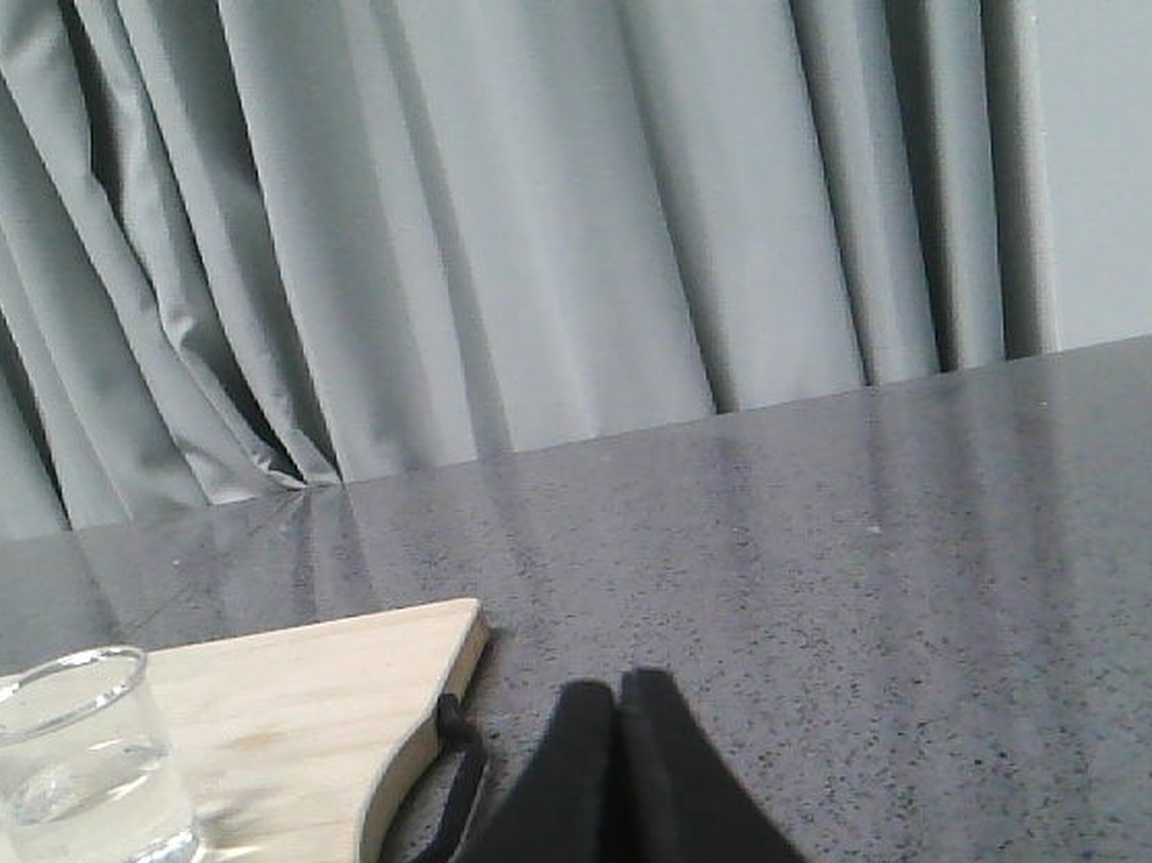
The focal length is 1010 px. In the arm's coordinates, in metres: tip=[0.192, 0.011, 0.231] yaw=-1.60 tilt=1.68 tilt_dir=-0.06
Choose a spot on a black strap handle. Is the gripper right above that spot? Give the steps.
Black strap handle: at (416, 837)
Spot straight below the gripper: below the picture
Offset right in the picture: about -0.090 m
Offset up in the picture: about 0.171 m
Picture right, in the arm's axes = (cos(yaw), sin(yaw)) = (cos(-1.60), sin(-1.60)) = (-0.029, -1.000)
Picture up, in the arm's axes = (-sin(yaw), cos(yaw)) = (1.000, -0.029)
Move = offset right * picture right + offset up * picture up = -0.090 * (-0.029, -1.000) + 0.171 * (1.000, -0.029) = (0.174, 0.085) m
Goal = tip + move = (0.192, 0.011) + (0.174, 0.085) = (0.366, 0.096) m
Distance to move = sqrt(0.174^2 + 0.085^2) = 0.194 m
Lined up (within 0.02 m)? 0.194 >= 0.02, so no
